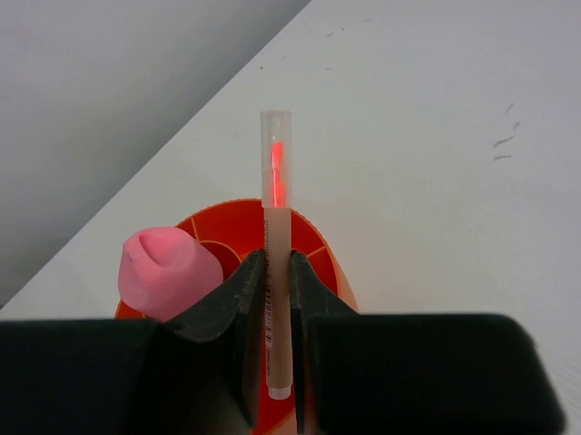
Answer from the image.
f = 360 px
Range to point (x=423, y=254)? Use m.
0.281 m
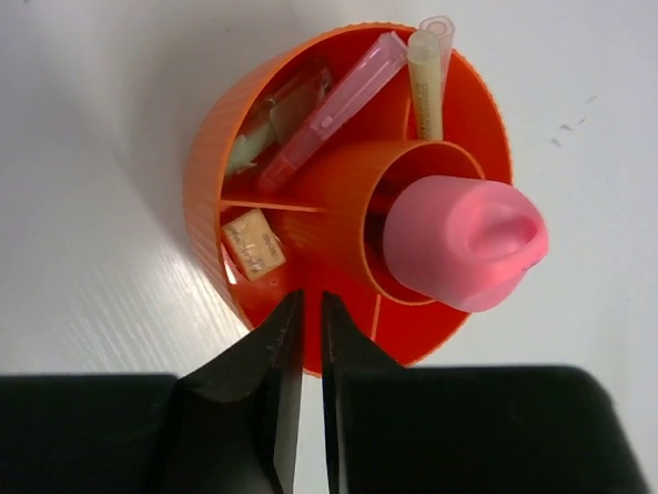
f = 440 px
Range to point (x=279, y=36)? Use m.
0.238 m
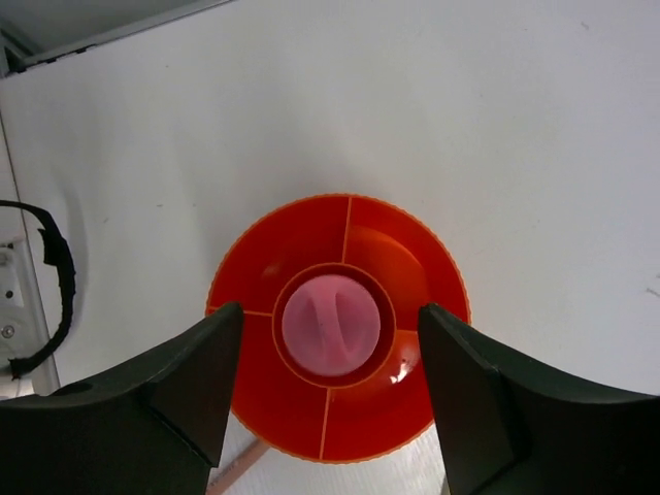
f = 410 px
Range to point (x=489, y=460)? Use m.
0.082 m
